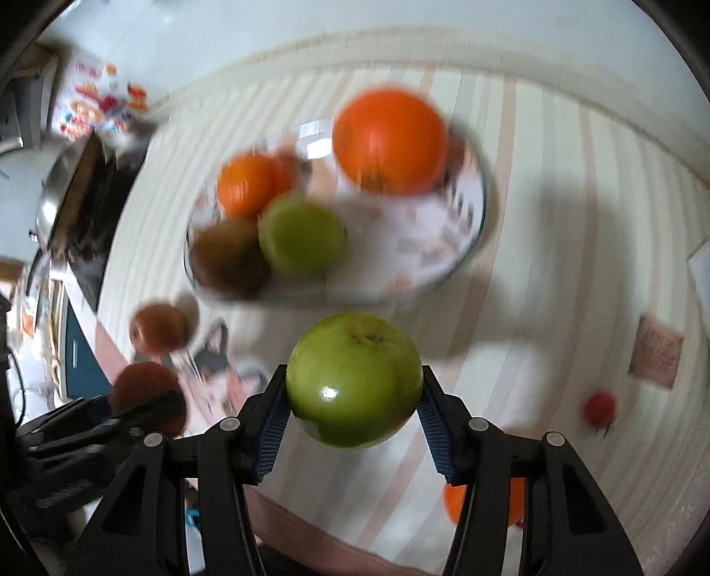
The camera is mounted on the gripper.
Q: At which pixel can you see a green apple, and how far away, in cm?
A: <355, 384>, 8.3 cm
